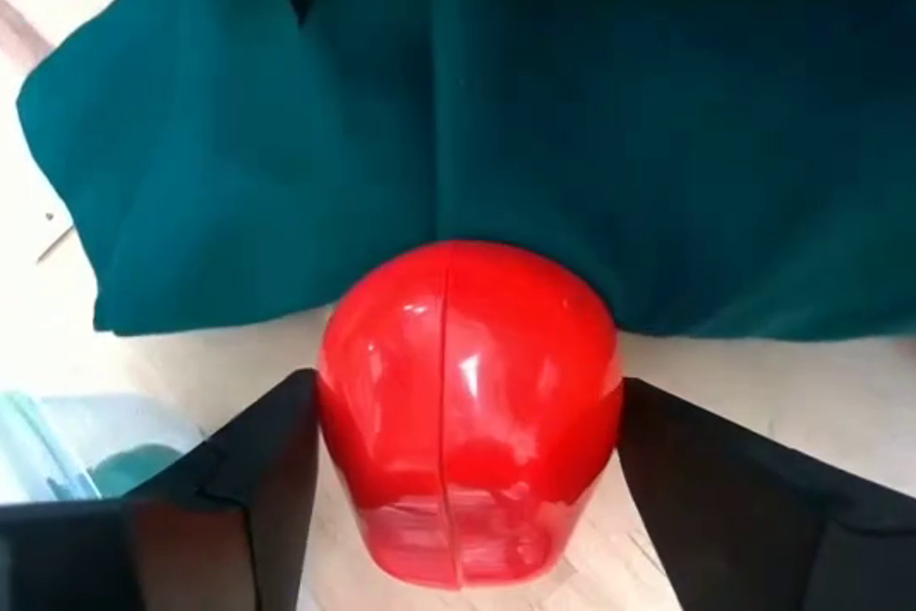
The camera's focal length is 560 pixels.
Q1. Figure out the three-component gripper-frame offset to the shiny red toy fruit near (x=464, y=397). In cm, please.
A1. Left 0.4 cm, up 1.3 cm, back 2.2 cm

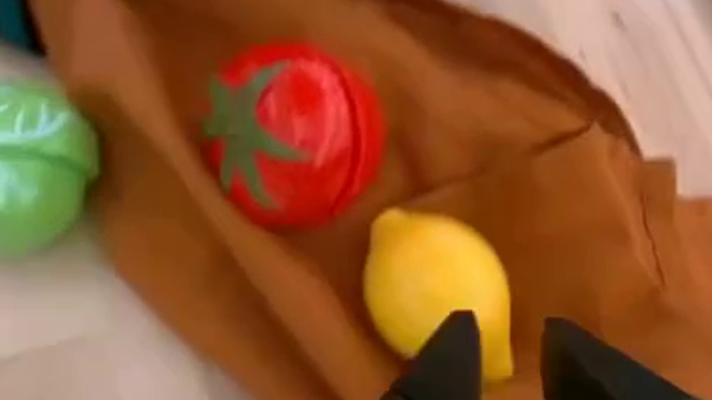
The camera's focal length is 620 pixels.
Q2. Figure out the three-component gripper-frame offset to the tomato near (x=293, y=133). In cm, please.
A2. Left 5.3 cm, up 2.2 cm, forward 7.4 cm

